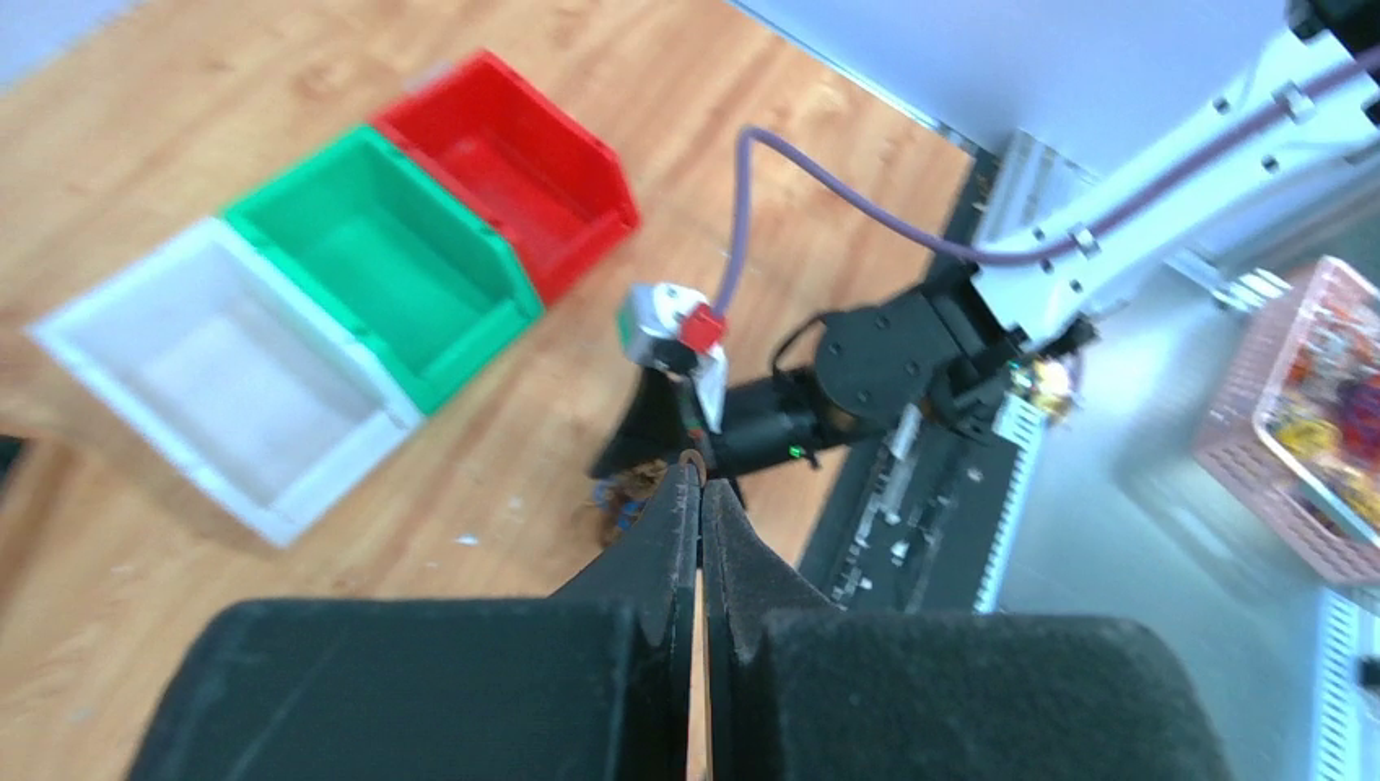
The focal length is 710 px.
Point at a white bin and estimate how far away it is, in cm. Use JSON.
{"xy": [199, 342], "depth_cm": 49.5}
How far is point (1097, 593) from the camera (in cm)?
61.9
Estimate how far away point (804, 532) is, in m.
0.570
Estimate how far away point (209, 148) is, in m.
0.551
